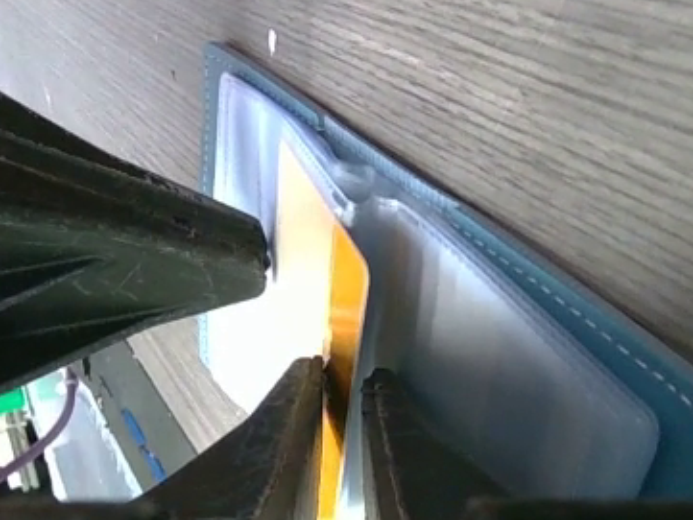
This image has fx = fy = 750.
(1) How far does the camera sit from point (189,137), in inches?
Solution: 9.1 in
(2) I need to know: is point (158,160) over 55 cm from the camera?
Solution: no
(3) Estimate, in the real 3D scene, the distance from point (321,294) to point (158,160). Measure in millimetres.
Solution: 128 mm
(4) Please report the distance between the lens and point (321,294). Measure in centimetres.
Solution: 15.8 cm
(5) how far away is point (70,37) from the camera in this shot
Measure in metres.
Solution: 0.329 m
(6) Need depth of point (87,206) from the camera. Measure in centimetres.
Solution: 14.8 cm
